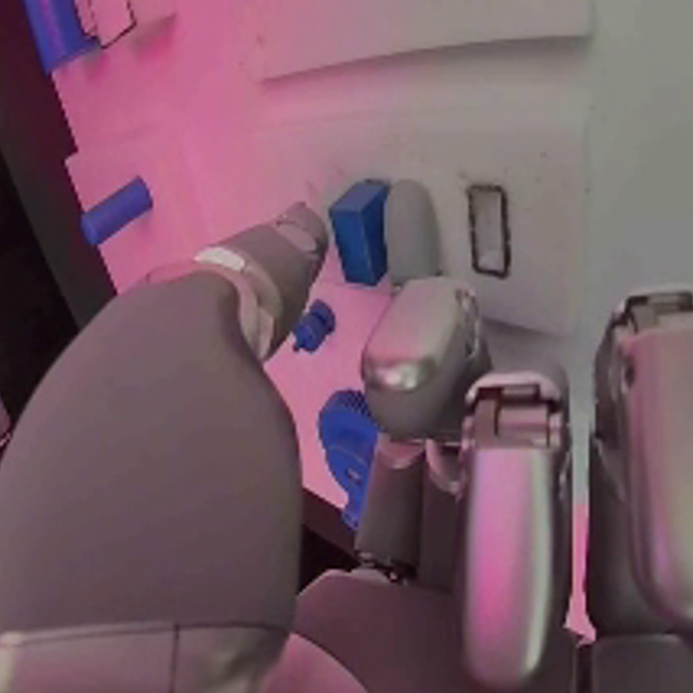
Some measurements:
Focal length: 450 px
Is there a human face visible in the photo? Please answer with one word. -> No
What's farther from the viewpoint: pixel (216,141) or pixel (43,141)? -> Pixel (43,141).
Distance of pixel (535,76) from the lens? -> 9.8 cm.
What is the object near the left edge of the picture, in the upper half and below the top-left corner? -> It is a blue cylindrical peg.
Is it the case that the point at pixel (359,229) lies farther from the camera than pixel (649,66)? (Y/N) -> Y.
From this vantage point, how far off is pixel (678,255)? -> 9.7 cm.
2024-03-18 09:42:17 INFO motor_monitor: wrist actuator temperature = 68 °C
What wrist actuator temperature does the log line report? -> 68 °C
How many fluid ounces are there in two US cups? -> 16 fluid ounces
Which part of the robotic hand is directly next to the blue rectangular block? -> The grey, rounded tip of a robotic finger is directly next to the block.
